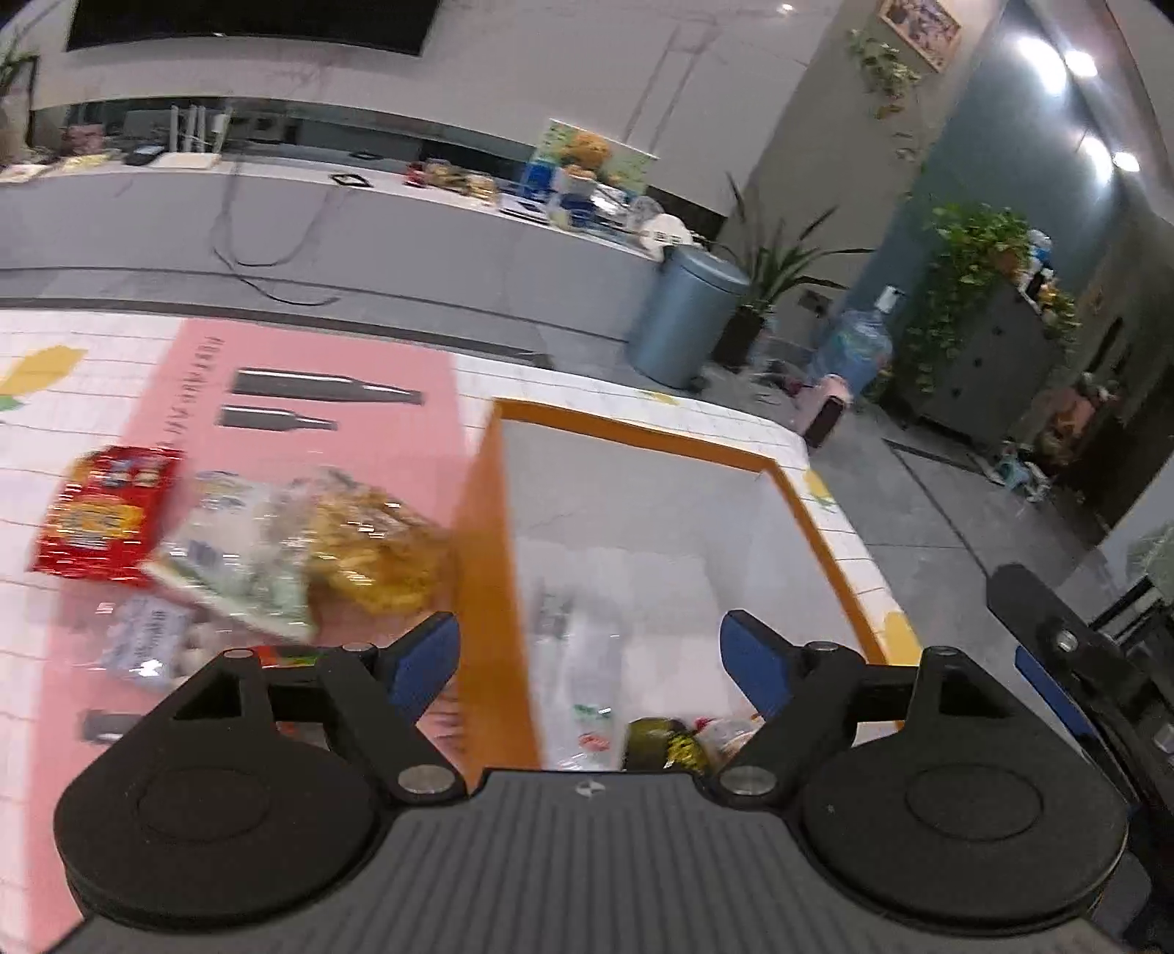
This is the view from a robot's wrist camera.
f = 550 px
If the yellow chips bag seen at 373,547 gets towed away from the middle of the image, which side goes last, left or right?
right
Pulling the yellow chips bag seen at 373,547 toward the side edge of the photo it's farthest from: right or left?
right
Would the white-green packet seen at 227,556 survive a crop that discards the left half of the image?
no
